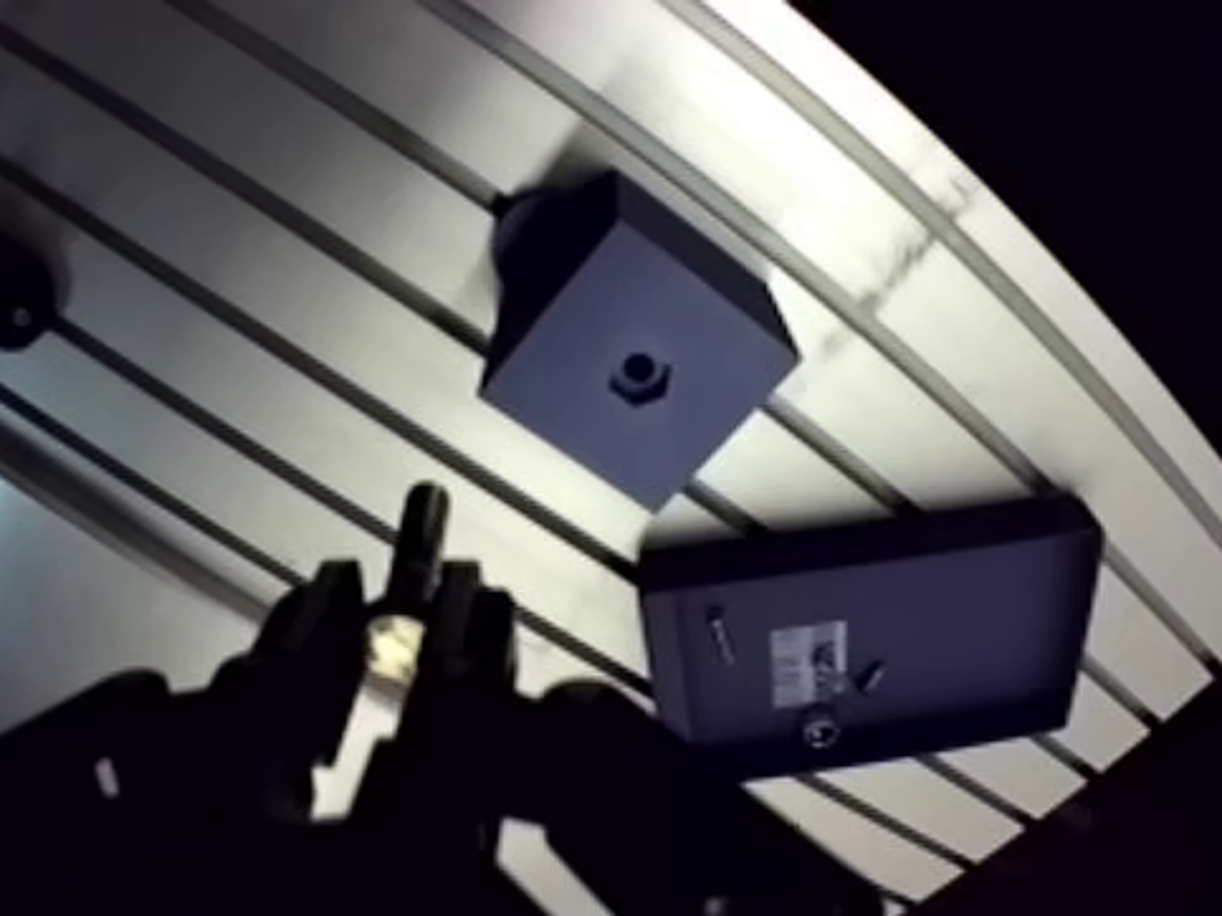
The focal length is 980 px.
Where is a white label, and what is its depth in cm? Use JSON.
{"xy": [810, 661], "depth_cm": 45.0}
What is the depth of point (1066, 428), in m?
0.387
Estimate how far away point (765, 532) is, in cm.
42.2
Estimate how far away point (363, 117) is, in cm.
33.4
